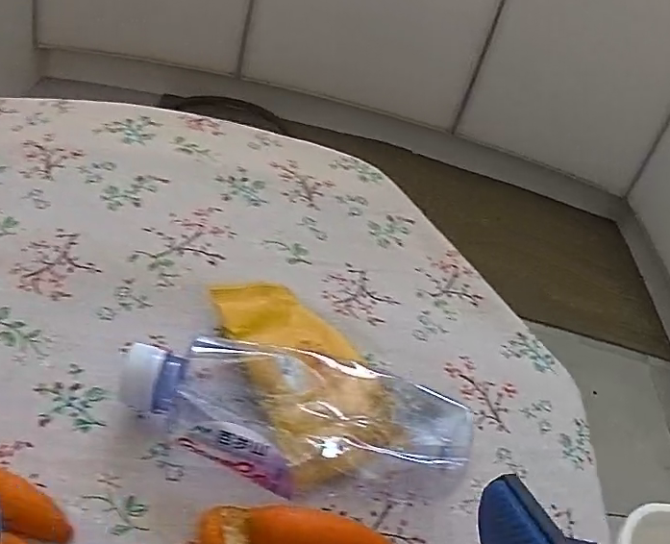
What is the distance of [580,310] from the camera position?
3.092 feet

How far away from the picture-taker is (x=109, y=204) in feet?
1.300

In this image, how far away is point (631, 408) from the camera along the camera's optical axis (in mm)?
812

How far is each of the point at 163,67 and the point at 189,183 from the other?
0.711m

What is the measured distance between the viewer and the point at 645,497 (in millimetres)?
692

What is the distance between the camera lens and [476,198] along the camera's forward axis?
1098mm

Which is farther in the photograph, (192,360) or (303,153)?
(303,153)

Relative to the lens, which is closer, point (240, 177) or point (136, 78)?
point (240, 177)

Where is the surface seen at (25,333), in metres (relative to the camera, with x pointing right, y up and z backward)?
(-0.178, -0.034, -0.309)

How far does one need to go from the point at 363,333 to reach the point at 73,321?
7.17 inches

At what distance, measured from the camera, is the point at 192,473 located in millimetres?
280

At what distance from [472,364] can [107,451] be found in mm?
242

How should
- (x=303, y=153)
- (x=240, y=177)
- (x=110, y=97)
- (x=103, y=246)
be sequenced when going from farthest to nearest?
(x=110, y=97), (x=303, y=153), (x=240, y=177), (x=103, y=246)

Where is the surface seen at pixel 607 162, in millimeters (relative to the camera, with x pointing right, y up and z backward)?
(555, 225, -1097)

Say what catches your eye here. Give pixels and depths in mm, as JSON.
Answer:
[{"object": "bottle", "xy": [292, 404], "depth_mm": 300}, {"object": "tablecloth", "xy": [50, 230], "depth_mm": 363}]

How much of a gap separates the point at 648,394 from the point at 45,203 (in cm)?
88.0

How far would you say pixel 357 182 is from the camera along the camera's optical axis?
20.02 inches

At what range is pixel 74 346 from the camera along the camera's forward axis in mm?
313
